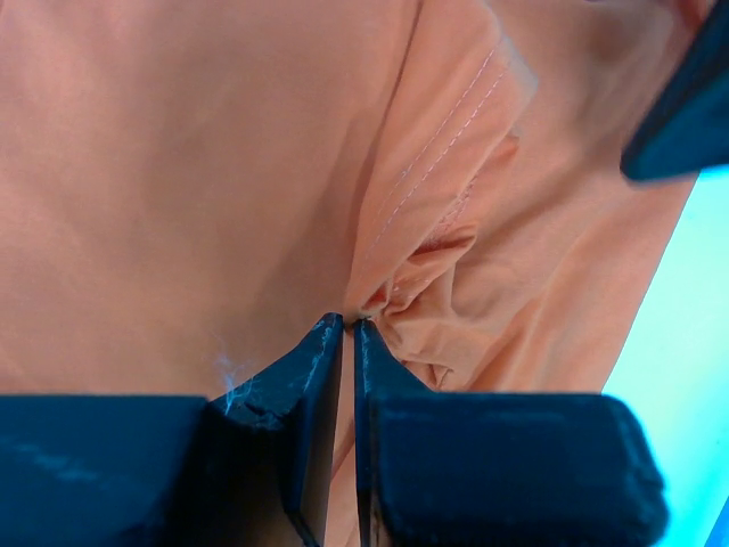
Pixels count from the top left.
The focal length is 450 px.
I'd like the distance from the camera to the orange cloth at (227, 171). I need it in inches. Looks like 6 inches.
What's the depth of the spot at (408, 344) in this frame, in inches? Estimated at 6 inches.
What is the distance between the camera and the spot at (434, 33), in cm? About 15 centimetres from the camera.
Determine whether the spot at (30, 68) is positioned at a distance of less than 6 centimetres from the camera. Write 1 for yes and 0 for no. 0
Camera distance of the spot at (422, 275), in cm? Approximately 16 centimetres.
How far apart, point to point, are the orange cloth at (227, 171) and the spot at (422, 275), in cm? It comes to 8 centimetres.
